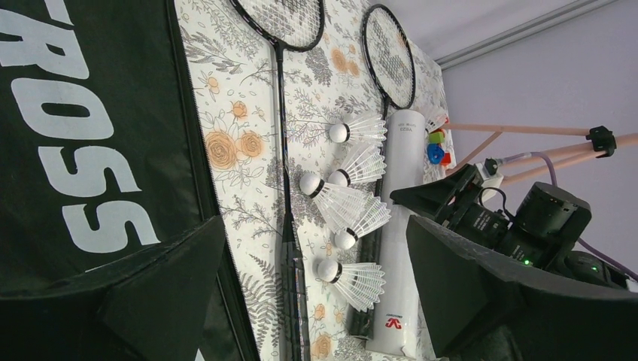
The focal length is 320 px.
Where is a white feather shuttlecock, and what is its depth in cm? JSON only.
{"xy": [362, 169], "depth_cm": 44.2}
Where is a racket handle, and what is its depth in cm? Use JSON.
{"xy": [293, 274], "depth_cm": 34.0}
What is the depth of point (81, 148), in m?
0.227
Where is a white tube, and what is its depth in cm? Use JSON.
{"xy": [393, 342], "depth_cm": 40.6}
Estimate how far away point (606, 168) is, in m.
0.688
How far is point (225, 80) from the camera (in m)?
0.341
